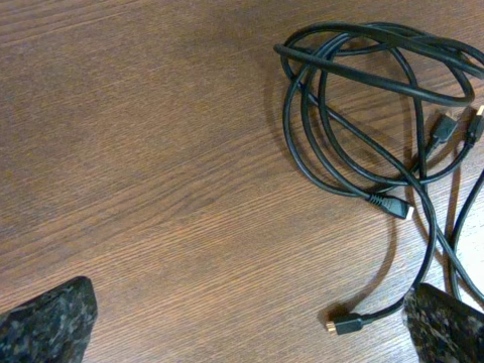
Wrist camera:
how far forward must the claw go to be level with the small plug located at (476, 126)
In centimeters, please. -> The small plug located at (476, 126): 19.8 centimeters.
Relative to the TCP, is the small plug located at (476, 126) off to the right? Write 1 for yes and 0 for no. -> 1
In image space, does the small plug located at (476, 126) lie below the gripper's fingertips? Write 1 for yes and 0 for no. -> 0.
